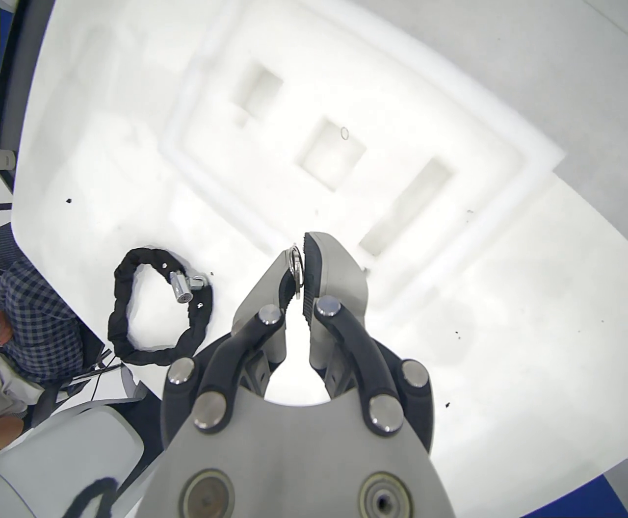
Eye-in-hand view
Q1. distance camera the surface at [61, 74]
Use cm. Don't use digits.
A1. Thirty-two centimetres.

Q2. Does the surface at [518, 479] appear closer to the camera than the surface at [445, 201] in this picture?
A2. No.

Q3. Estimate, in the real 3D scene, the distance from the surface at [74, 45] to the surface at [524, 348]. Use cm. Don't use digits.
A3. Seventy centimetres.

